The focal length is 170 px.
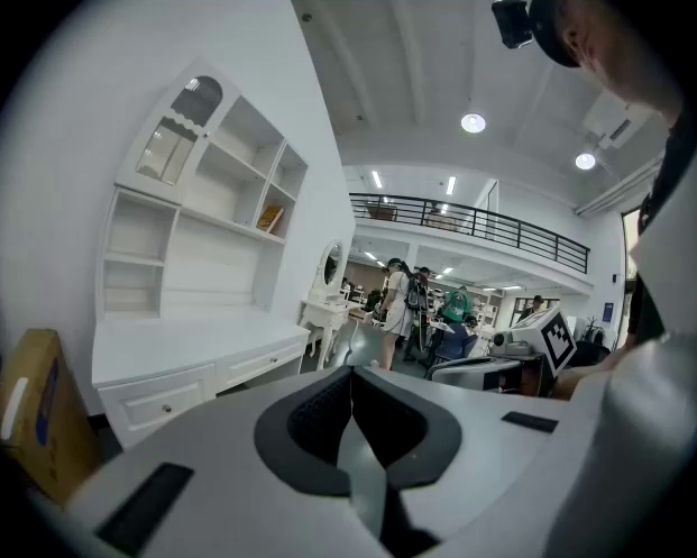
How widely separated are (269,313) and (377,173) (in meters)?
5.712

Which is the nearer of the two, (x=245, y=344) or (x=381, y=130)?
(x=245, y=344)

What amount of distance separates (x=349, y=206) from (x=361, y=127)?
370.8 centimetres

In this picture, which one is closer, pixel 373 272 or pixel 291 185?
pixel 291 185

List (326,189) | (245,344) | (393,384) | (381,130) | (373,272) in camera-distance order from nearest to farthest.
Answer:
(393,384) → (245,344) → (326,189) → (381,130) → (373,272)

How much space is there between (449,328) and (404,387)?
2.917 meters

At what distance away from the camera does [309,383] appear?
0.079 meters

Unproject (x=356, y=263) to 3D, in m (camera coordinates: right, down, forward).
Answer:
(0.283, -0.571, 6.097)

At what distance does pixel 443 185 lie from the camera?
455.9 cm

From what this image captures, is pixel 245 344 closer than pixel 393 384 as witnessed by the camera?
No

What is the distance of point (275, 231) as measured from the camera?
1.170 m

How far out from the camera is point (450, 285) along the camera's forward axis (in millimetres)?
5226

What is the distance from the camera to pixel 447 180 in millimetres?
4399

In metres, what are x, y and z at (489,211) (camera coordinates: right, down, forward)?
(3.798, -1.841, 3.620)

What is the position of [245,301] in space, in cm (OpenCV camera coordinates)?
(-79.5, 17.0, 118.3)

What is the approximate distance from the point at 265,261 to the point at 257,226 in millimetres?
265

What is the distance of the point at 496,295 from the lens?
16.292ft

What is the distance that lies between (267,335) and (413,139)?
5.525m

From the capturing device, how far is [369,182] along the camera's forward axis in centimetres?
542.1

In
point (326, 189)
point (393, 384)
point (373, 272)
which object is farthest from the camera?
point (373, 272)

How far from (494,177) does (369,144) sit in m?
3.710

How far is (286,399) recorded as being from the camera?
0.062 metres

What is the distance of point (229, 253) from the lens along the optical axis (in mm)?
1004
